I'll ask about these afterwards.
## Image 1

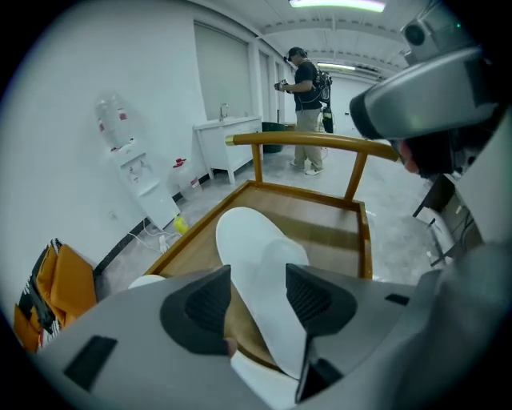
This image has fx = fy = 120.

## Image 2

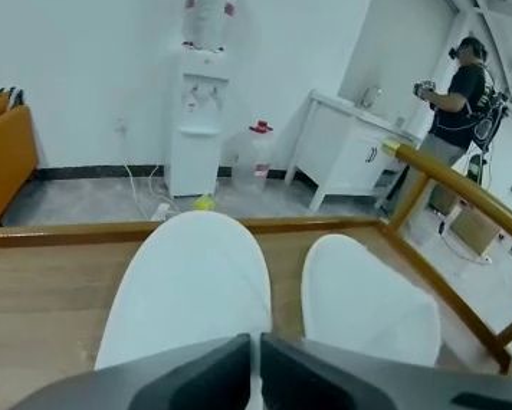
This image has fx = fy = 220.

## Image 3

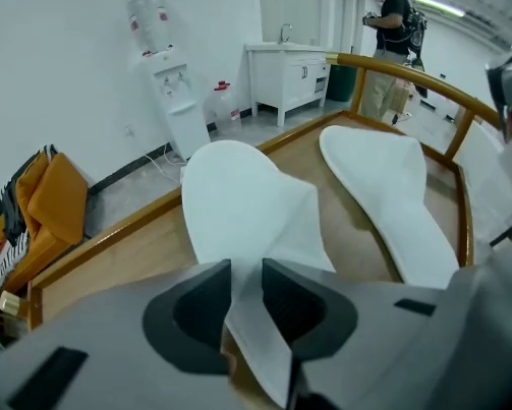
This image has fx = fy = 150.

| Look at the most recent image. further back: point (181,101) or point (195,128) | point (195,128) |
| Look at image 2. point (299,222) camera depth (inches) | 10.1 |
